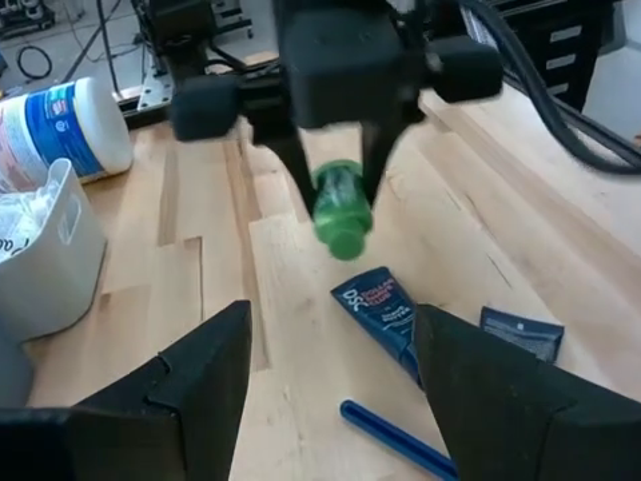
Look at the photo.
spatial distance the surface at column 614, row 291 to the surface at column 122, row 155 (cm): 47.1
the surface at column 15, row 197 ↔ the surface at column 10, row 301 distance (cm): 8.1
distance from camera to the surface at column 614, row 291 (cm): 27.0
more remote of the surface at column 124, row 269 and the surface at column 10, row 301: surface at column 124, row 269
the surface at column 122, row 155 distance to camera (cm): 47.8
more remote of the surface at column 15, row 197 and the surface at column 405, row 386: surface at column 15, row 197
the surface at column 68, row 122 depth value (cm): 42.1
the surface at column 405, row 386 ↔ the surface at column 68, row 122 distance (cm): 40.4
